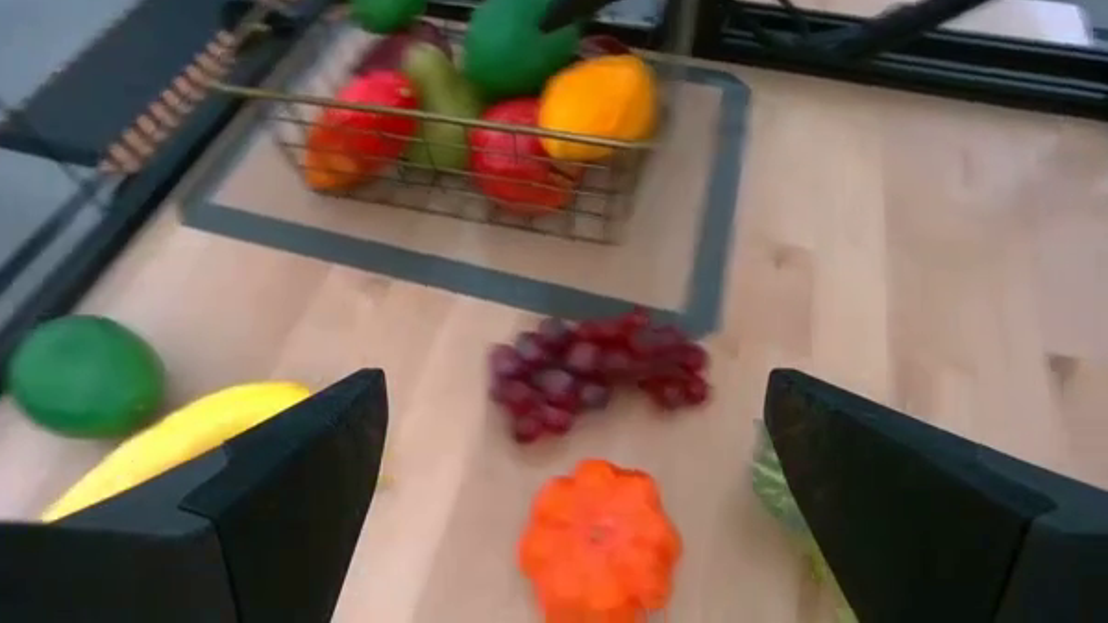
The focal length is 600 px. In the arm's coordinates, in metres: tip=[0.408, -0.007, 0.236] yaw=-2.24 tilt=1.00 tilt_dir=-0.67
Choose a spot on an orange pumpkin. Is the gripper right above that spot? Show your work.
Orange pumpkin: at (600, 540)
Spot straight below the gripper: (542, 602)
Offset right in the picture ≈ 0.025 m
Offset up in the picture ≈ 0.023 m
Picture right, in the arm's axes = (cos(yaw), sin(yaw)) = (cos(-2.24), sin(-2.24)) = (-0.620, -0.784)
Picture up, in the arm's axes = (-sin(yaw), cos(yaw)) = (0.784, -0.620)
Move = offset right * picture right + offset up * picture up = 0.025 * (-0.620, -0.784) + 0.023 * (0.784, -0.620) = (0.003, -0.034) m
Target = tip + move = (0.408, -0.007) + (0.003, -0.034) = (0.411, -0.041) m
Length of the move = sqrt(0.003^2 + (-0.034)^2) = 0.034 m
Lined up (within 0.02 m)? 0.034 >= 0.02, so no
